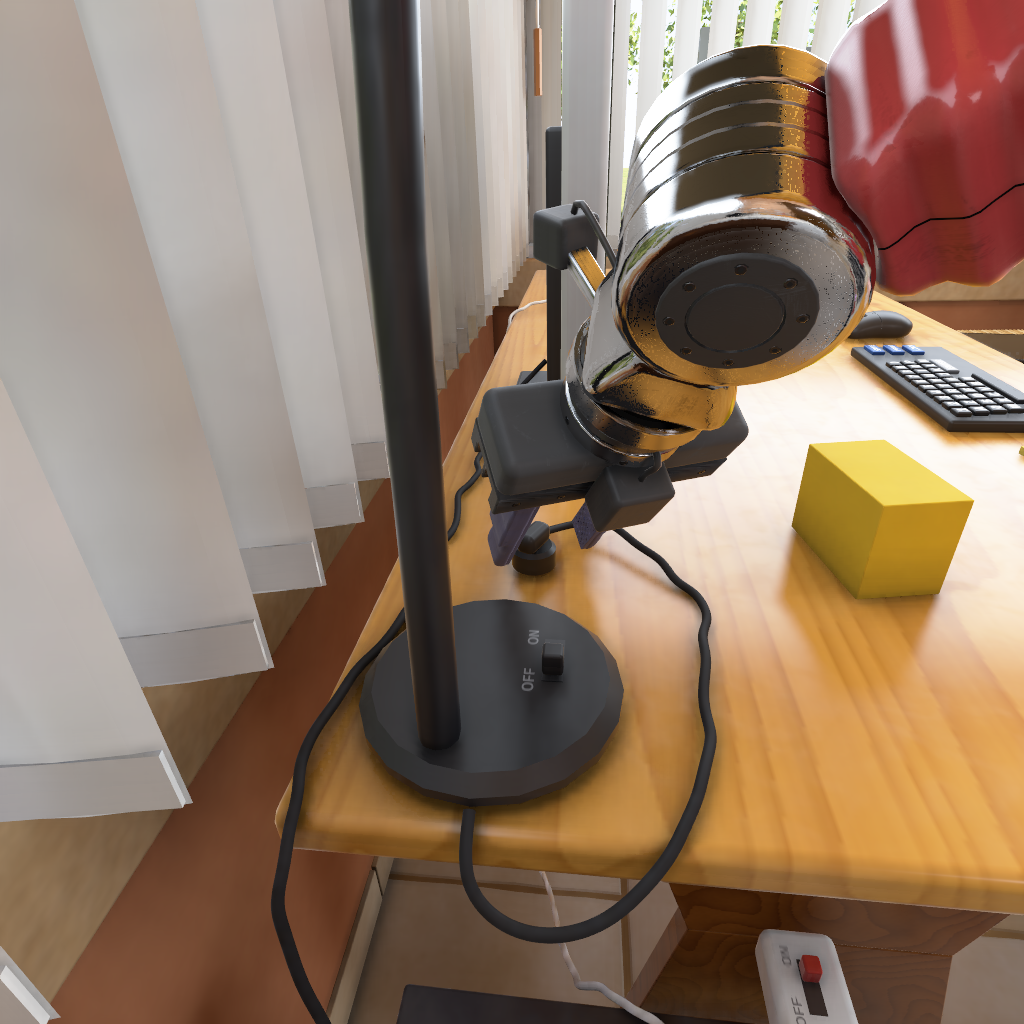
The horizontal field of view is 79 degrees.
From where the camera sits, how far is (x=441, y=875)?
101.8cm

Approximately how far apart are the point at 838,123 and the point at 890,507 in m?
0.298

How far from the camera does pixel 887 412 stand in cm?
73.0

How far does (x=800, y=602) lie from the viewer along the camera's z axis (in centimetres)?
43.3

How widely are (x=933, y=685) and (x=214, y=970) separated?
0.615m

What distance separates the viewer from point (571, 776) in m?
0.304

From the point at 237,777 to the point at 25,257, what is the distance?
0.487 m

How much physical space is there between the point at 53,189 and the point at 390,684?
0.264 metres

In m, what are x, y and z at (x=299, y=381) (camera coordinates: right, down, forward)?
(-0.143, -0.088, 0.419)

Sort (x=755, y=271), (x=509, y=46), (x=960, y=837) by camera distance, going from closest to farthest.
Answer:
1. (x=755, y=271)
2. (x=960, y=837)
3. (x=509, y=46)

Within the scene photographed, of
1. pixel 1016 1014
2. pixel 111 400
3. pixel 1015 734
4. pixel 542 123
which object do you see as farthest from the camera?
pixel 542 123

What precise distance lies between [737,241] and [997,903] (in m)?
0.306

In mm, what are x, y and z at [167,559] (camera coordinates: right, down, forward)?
(-166, 23, 300)

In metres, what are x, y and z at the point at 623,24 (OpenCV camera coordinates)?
(0.275, -1.203, 1.537)

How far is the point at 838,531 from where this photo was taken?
1.472ft

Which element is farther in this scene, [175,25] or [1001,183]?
[175,25]

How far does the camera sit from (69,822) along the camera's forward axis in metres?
0.366

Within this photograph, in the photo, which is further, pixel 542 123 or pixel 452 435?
pixel 542 123

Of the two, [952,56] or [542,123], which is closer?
[952,56]

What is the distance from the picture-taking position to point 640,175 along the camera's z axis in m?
0.191

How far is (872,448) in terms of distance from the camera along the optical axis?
47.0 cm

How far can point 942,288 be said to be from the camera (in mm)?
1817

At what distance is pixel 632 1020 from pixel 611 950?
0.529 m
